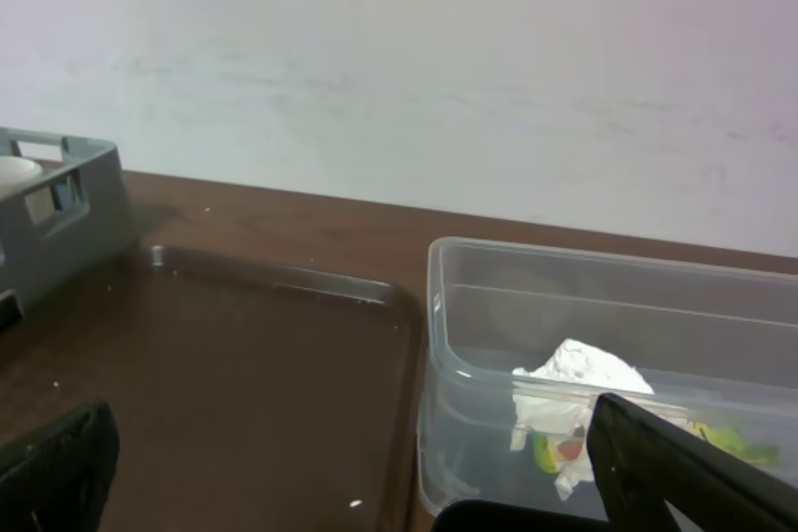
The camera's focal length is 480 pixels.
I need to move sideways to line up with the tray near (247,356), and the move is 7.2 cm left.
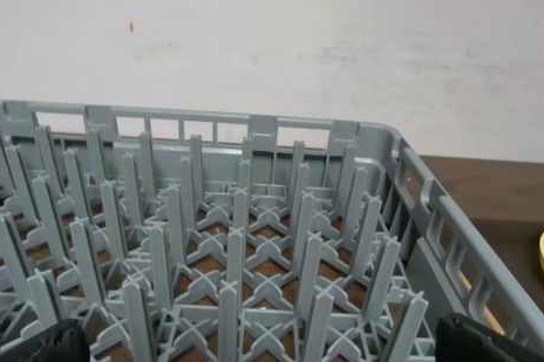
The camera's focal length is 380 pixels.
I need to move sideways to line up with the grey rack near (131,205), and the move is 12.5 cm left.
